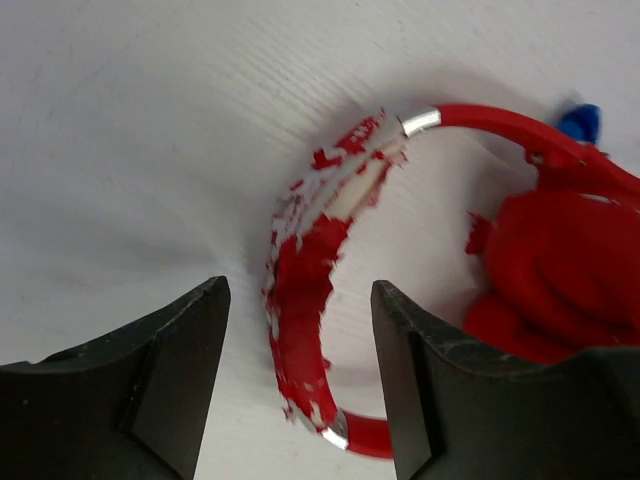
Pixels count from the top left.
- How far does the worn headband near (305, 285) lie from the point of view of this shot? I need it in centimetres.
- 14.4 centimetres.
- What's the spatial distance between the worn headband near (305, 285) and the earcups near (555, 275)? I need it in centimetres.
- 11.2 centimetres.
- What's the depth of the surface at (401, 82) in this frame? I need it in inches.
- 6.1 inches.
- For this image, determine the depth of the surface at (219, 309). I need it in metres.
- 0.135 metres.
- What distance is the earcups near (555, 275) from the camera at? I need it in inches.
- 6.7 inches.
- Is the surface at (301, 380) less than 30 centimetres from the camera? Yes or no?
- Yes.
